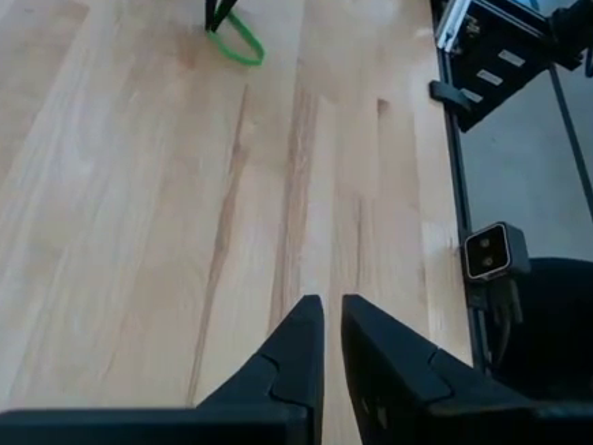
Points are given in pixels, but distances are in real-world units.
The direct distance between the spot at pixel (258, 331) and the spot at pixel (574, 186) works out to 2282mm.
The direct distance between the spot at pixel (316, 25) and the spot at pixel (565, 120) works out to 2386mm.
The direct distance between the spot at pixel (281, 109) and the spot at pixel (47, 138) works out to 194mm.
